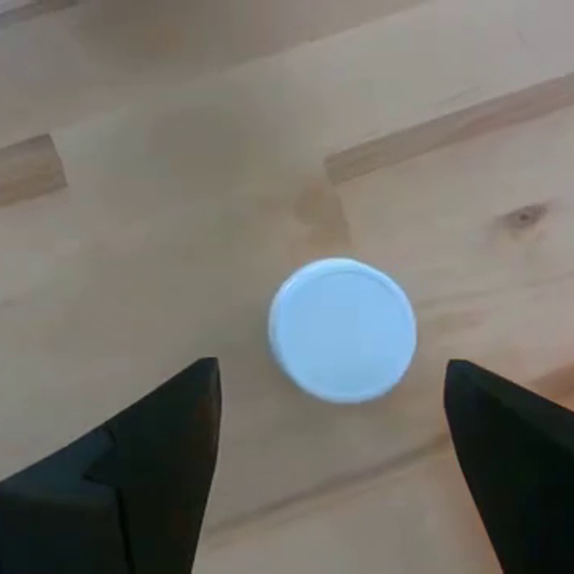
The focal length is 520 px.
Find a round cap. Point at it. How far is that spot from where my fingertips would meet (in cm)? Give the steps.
Where the fingertips would meet: at (336, 382), depth ~ 11.0 cm
Round cap: at (342, 316), depth ~ 13.0 cm
Ahead = object depth - fingertip depth = 13.0 - 11.0 = 2.0 cm
Right of the fingertips ~ 0.3 cm
Down from the fingertips ~ -1.3 cm
Total distance = sqrt(ahead**2 + right**2 + down**2) = sqrt(2.0**2 + 0.3**2 + (-1.3)**2) = 2.4 cm
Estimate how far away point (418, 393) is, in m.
0.200
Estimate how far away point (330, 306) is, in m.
0.130
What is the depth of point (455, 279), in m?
0.201
